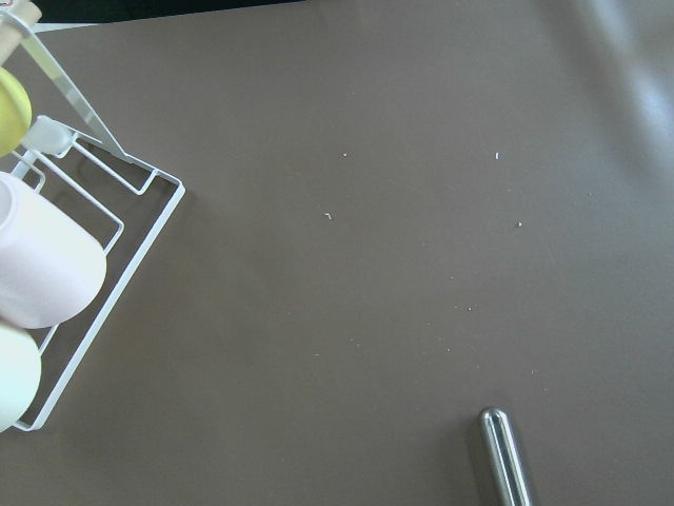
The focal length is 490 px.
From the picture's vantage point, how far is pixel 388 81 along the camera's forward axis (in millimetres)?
481

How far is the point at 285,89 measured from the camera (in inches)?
18.49

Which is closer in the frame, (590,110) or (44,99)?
(44,99)

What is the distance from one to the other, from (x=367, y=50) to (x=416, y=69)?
5.3 cm

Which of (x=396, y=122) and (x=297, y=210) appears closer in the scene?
(x=297, y=210)

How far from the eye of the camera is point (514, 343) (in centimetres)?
42.3

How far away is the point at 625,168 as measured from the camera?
47.8 centimetres

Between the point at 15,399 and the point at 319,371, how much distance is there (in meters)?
0.210

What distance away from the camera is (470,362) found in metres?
0.415

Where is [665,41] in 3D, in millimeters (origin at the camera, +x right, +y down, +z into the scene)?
(353, -231, 524)

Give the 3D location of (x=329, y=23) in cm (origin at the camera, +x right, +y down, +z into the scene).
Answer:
(-0.9, -23.4, 49.3)

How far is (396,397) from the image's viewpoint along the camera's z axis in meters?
0.402

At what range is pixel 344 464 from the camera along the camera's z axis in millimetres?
384

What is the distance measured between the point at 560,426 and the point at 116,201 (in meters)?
0.423

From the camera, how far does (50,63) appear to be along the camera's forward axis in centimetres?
31.4

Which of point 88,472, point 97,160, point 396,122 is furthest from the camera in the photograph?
point 396,122

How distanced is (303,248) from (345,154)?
0.326 feet

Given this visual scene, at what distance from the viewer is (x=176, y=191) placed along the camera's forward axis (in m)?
0.426

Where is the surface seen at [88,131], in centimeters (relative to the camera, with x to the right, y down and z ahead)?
(-22.4, -11.2, 44.1)

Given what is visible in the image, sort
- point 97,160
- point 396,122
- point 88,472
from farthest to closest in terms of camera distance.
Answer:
point 396,122 > point 97,160 > point 88,472

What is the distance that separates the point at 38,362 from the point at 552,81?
51.1cm

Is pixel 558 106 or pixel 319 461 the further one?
pixel 558 106

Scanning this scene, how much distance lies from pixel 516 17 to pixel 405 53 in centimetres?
13.1
